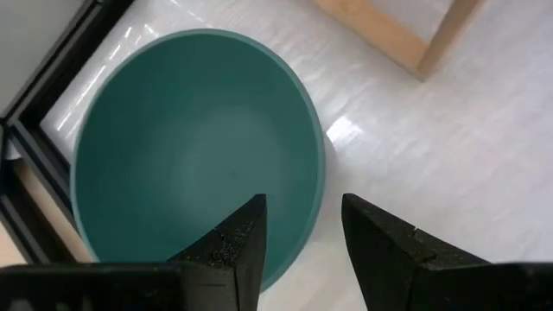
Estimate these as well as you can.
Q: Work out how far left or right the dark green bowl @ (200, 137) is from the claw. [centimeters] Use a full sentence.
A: The lateral shift required before the jaws line up with the dark green bowl @ (200, 137) is 7 centimeters left.
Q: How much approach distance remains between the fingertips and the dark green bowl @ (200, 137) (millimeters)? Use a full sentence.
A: To be level with the dark green bowl @ (200, 137), the gripper must still advance 112 millimeters.
